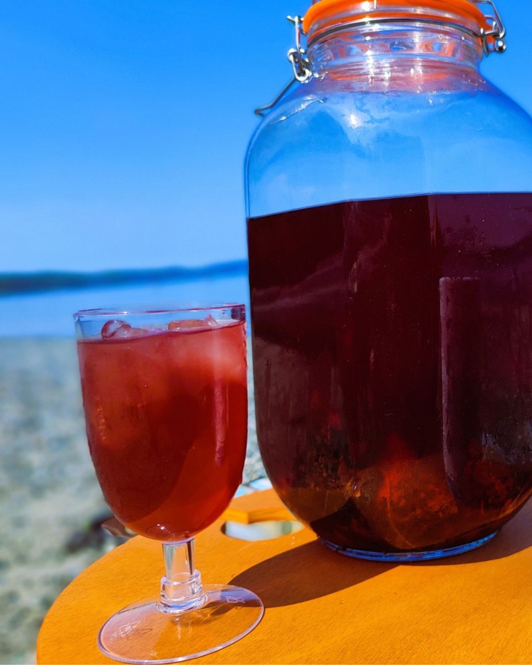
the glass stem near (180, 579) depth: 0.480 m
the jar neck near (397, 56) z-depth: 0.506 m
depth of pixel (478, 95): 0.507 m
the red drink in glass near (168, 423) → pixel (360, 246) length: 0.124 m
Euclidean distance pixel (478, 95) to the jar neck near (397, 56): 0.046 m
sensor-to-red drink in glass near (168, 423) distance: 0.452 m
